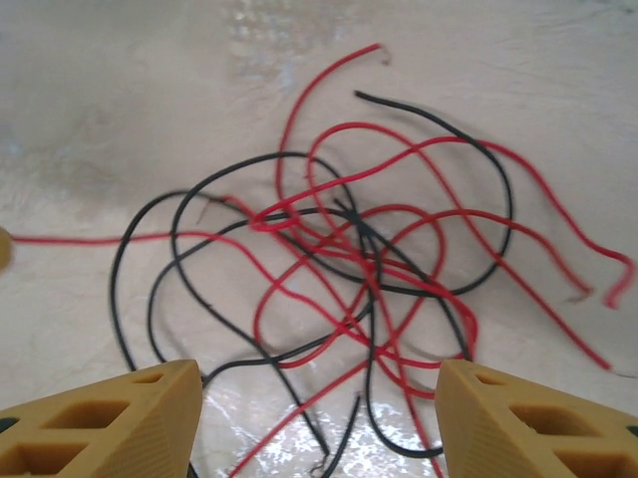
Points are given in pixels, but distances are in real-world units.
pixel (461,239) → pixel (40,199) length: 29.4 centimeters
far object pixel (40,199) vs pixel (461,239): pixel (40,199)
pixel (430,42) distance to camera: 23.3 centimeters
